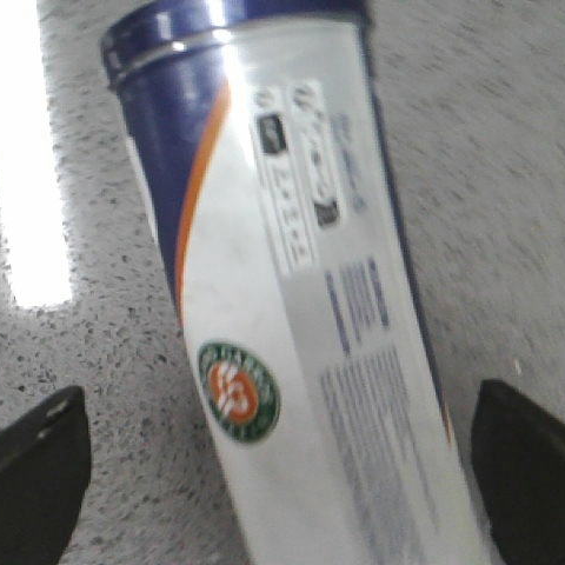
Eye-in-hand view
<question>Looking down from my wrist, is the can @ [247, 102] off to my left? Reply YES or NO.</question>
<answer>YES</answer>
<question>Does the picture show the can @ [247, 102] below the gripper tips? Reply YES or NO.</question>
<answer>NO</answer>
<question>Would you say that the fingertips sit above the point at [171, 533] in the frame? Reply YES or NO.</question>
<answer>YES</answer>
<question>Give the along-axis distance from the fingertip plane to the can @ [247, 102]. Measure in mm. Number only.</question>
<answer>41</answer>
